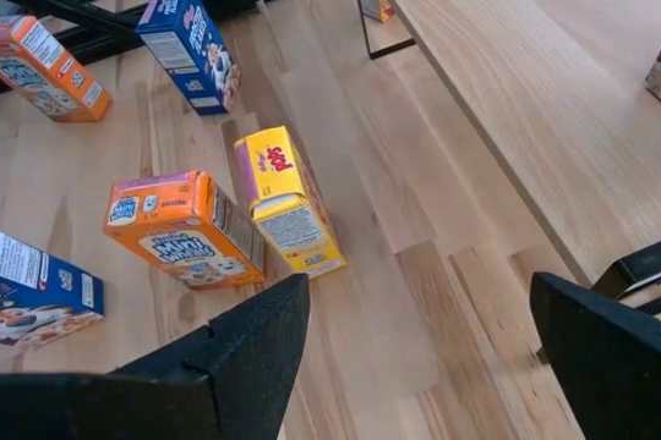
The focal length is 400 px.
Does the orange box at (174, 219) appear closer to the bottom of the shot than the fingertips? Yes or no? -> No.
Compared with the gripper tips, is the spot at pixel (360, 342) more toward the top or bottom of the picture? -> The spot at pixel (360, 342) is nearer the bottom of the picture than the gripper tips.
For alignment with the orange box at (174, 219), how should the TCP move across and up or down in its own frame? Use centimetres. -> Go 15.8 centimetres left and 4.0 centimetres down.
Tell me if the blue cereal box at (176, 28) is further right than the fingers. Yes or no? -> No.
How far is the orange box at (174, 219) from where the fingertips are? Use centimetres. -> Distance is 22.9 centimetres.
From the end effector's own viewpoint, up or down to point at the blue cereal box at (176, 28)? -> Up, in the image.
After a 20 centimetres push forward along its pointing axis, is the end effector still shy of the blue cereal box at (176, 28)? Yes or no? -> Yes.
